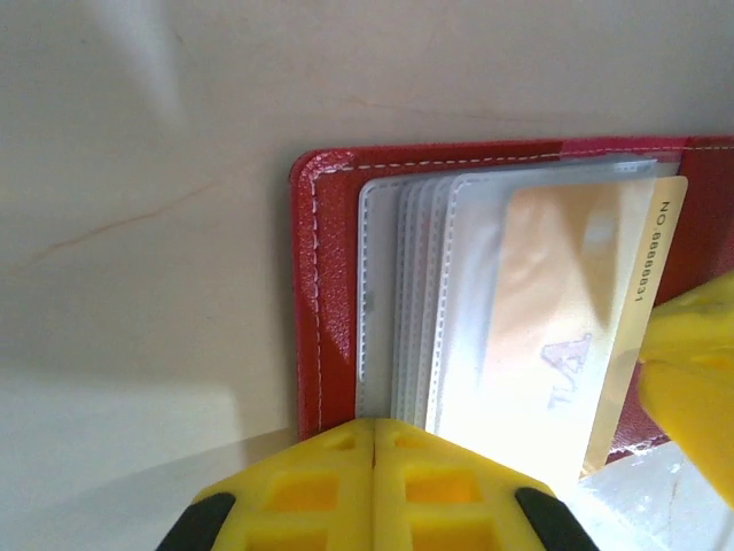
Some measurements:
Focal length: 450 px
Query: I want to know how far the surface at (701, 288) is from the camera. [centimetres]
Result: 12.2
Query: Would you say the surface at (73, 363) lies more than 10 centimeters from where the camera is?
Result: nope
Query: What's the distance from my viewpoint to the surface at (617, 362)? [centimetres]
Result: 11.5
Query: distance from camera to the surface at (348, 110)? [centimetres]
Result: 7.4
